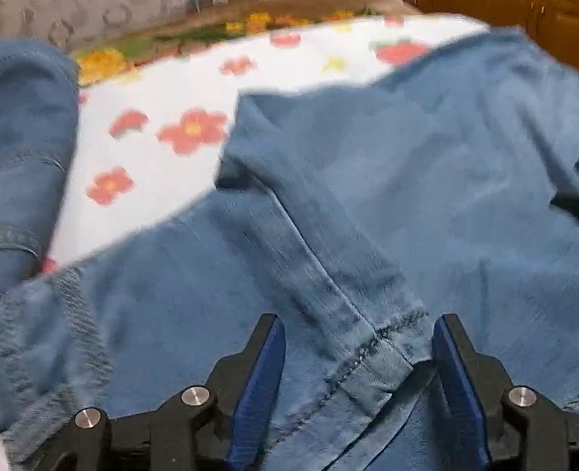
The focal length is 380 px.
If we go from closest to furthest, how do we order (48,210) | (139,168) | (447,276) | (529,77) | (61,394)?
(61,394) → (447,276) → (48,210) → (139,168) → (529,77)

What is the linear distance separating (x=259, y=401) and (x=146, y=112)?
0.24 meters

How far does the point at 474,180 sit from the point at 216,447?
162 millimetres

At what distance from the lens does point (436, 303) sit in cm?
12.5

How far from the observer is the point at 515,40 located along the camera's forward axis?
296mm

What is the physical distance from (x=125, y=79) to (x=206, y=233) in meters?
0.24

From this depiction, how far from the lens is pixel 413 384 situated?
3.95 inches

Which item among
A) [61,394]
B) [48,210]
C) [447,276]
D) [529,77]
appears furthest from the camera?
[529,77]

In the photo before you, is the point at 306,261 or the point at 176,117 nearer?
the point at 306,261

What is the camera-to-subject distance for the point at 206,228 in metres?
0.14

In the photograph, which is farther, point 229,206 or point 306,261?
point 229,206

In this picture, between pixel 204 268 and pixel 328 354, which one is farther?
pixel 204 268

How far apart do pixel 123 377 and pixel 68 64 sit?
27.3cm

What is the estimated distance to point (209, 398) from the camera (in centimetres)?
7.6

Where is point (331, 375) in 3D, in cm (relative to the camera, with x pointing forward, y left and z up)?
(10.1, -1.1, -3.9)

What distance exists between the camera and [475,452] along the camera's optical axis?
59 millimetres

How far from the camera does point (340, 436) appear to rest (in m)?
0.09

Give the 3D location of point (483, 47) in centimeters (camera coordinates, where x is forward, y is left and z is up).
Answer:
(29.1, -17.5, 17.9)

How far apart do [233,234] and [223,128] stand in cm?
12.7

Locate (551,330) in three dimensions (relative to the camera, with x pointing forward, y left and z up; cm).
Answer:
(10.7, -9.0, -3.4)

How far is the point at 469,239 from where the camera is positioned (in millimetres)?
144

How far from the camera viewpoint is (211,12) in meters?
1.11

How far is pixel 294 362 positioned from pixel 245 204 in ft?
0.19
